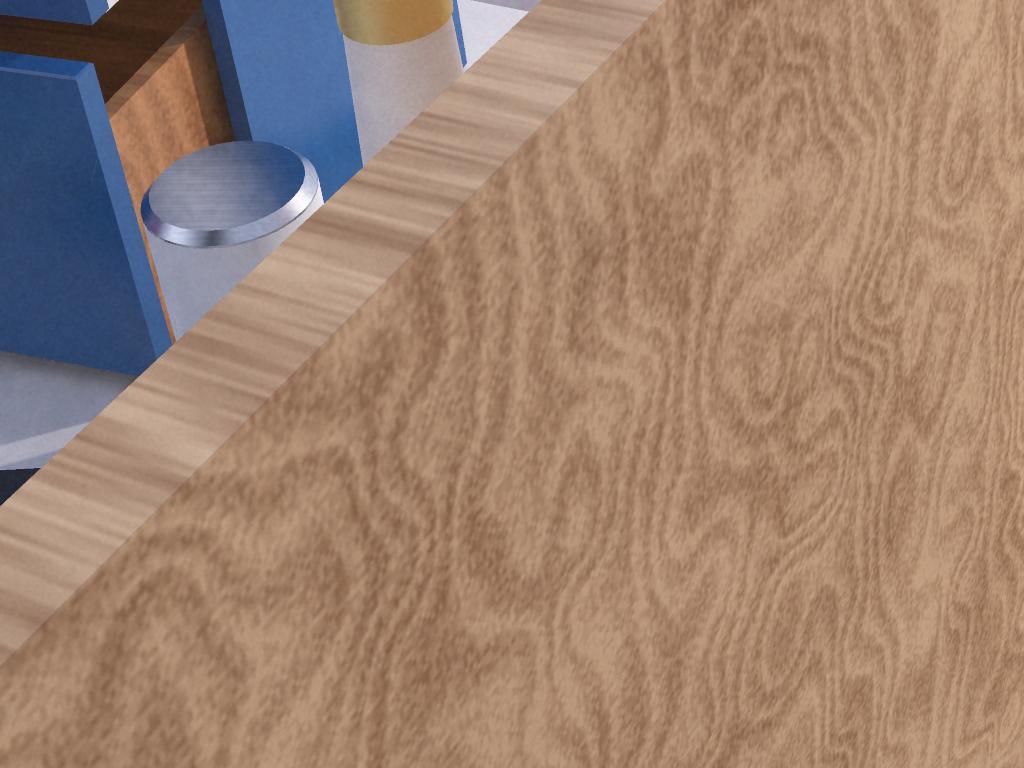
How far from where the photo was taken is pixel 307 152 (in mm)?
985

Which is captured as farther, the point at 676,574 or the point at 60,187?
the point at 60,187

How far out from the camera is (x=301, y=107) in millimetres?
974

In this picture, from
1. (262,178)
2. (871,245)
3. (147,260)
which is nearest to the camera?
(871,245)

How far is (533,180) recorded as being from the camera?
35.4 cm

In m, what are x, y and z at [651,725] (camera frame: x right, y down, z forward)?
(0.027, 0.067, 0.447)

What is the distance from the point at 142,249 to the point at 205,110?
0.069 m

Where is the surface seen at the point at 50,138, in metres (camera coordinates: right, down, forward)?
(-0.176, -0.093, 0.868)

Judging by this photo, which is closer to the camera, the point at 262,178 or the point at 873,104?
the point at 873,104

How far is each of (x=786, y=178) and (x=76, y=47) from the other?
73.1 centimetres

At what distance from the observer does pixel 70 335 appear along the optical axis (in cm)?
93.7

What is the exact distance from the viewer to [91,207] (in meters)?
0.883

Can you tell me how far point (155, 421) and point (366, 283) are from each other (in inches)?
1.50

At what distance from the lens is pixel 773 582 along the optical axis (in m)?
0.484

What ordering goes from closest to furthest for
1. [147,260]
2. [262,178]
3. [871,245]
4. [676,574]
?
1. [676,574]
2. [871,245]
3. [262,178]
4. [147,260]

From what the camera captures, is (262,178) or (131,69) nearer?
(262,178)

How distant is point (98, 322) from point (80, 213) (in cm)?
5.6

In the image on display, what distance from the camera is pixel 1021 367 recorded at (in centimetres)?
59.8

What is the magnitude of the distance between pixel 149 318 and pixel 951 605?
1.374ft

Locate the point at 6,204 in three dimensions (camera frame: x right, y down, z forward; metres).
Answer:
(-0.200, -0.071, 0.902)

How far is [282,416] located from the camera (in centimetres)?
31.1

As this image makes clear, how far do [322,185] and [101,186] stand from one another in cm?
15.0

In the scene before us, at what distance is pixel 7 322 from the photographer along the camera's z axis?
949 millimetres
